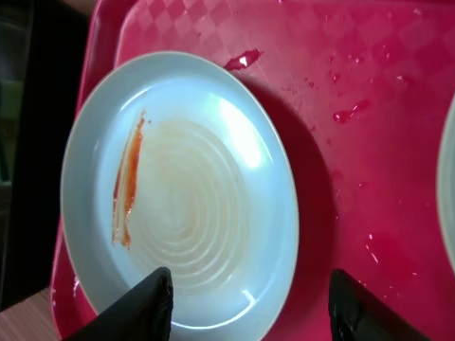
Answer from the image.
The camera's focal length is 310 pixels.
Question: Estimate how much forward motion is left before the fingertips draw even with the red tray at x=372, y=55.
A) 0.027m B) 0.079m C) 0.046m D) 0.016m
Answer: B)

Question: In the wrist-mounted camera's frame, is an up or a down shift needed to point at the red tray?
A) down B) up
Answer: B)

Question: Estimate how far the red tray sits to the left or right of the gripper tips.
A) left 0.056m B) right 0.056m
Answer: B)

